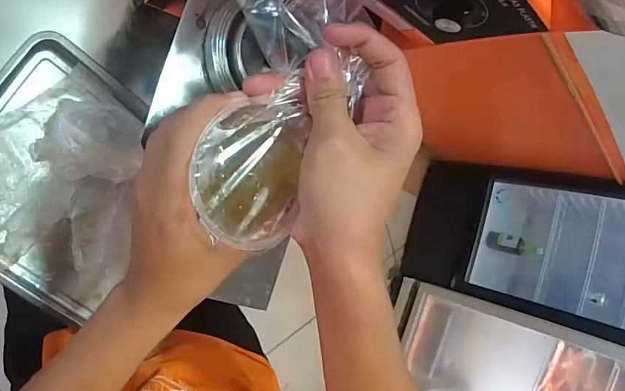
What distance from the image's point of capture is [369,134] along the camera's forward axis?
10.34 inches

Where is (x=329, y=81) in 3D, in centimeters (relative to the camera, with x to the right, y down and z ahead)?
(1.2, -6.7, 26.3)

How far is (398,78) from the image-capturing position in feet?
0.855

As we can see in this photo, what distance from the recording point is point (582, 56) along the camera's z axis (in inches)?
33.37

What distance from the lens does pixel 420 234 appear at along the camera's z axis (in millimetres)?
1789

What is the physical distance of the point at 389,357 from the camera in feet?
0.962

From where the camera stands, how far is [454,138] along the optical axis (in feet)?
5.629

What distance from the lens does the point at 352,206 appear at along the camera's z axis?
0.255 meters

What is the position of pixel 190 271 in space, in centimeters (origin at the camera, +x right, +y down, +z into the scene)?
(-7.6, 4.7, 27.4)

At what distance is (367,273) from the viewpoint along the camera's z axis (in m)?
0.268

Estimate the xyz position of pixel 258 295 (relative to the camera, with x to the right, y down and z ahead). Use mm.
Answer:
(-68, 129, 577)

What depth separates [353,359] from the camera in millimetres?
292
